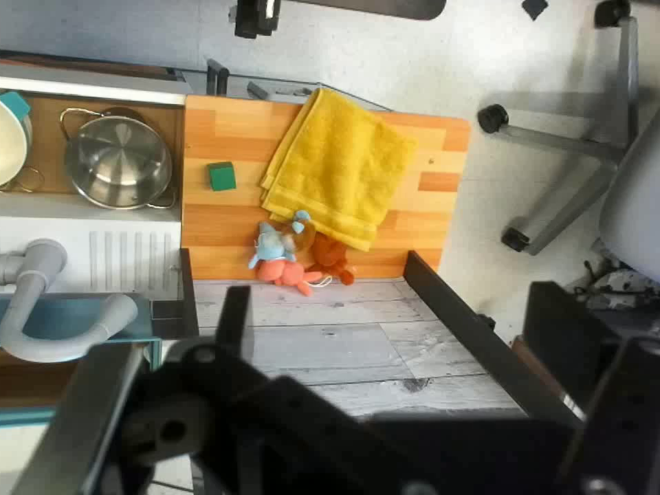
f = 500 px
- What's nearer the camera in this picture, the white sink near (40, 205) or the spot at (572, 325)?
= spot at (572, 325)
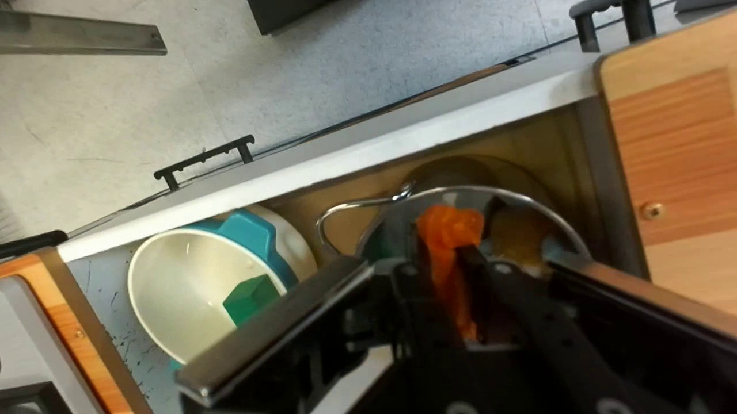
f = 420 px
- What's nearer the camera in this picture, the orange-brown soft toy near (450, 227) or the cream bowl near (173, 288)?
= orange-brown soft toy
